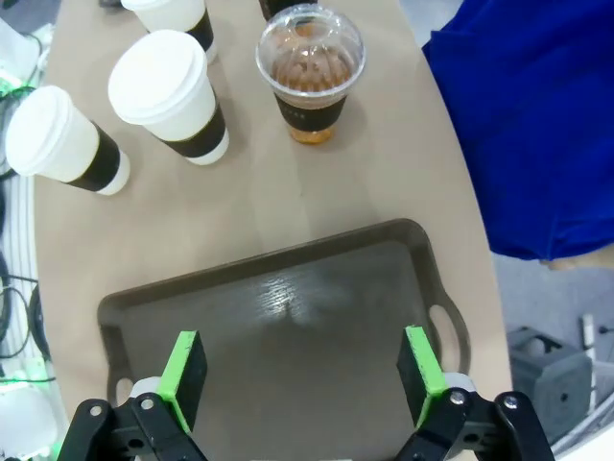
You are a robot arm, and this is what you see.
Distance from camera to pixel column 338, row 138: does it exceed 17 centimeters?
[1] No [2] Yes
2
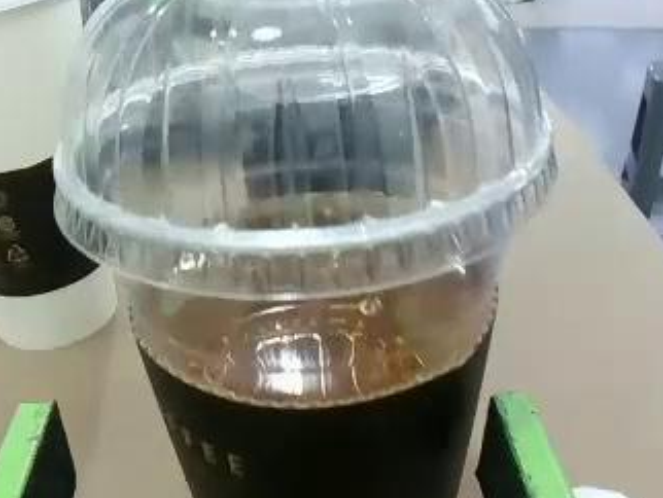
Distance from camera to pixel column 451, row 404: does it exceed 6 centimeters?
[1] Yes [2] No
1
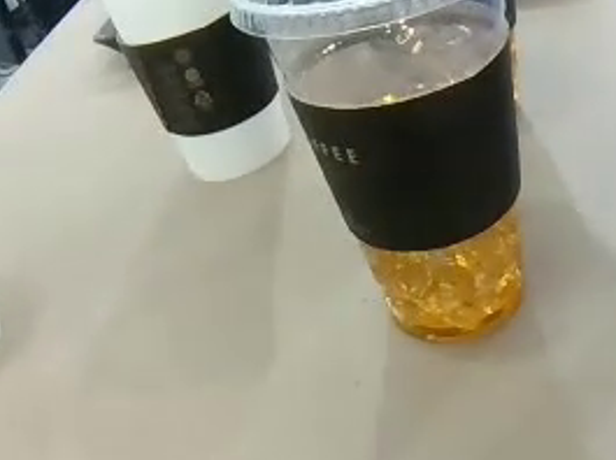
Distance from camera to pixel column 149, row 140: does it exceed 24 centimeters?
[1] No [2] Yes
2
